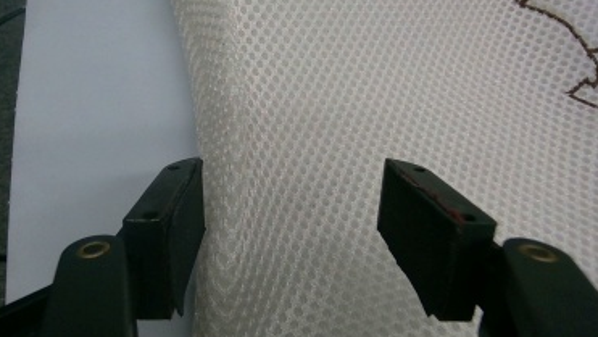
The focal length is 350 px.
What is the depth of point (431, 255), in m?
0.076
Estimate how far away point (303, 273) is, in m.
0.121
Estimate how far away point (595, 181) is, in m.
0.143
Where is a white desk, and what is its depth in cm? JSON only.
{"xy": [94, 108], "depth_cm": 13.9}
